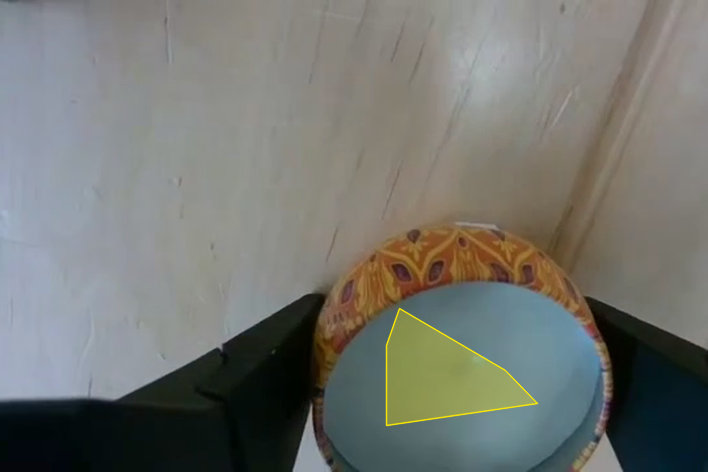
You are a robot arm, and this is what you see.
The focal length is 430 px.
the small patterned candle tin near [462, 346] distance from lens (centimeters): 8.1
